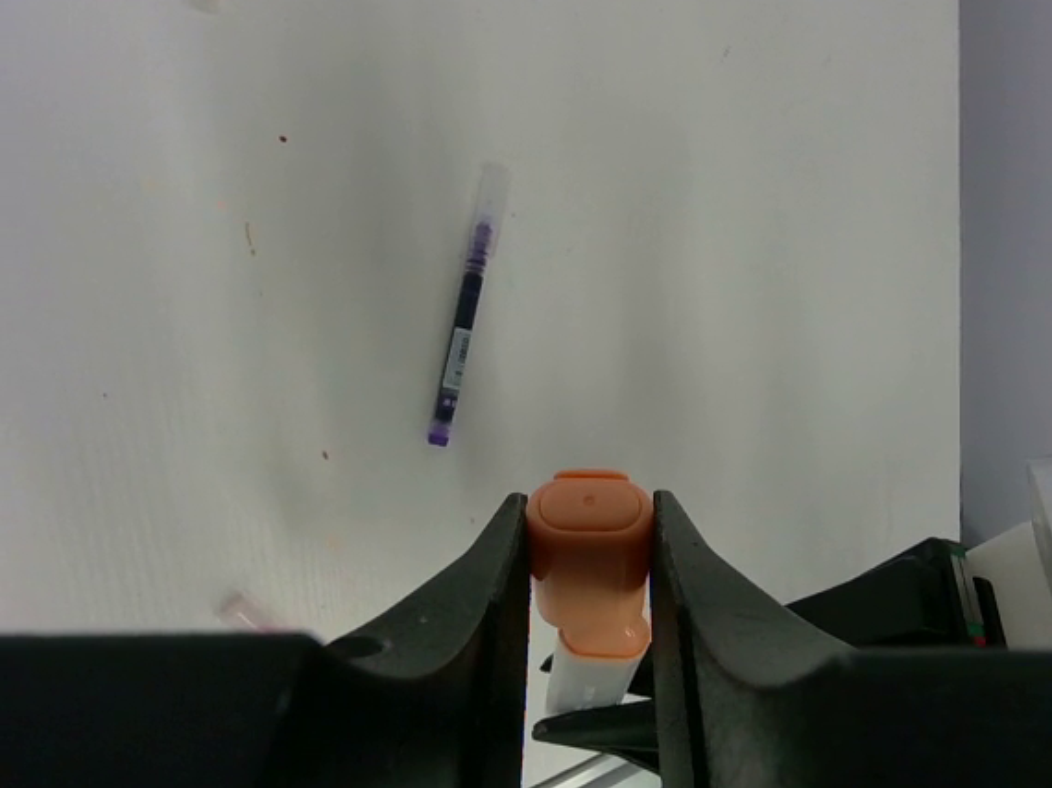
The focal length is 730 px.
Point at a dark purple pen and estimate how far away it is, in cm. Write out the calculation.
Location: (495, 183)
Endpoints: (440, 446), (498, 166)
Size in pixels = √((498 - 440)² + (446 - 166)²) = 286 px
Physical size ≈ 14.4 cm
Distance = focal length · physical size / size in pixels = 730 · 14.4 / 286 = 36.8 cm
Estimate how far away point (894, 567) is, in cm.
19.7
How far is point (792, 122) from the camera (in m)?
0.493
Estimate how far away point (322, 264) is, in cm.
31.9
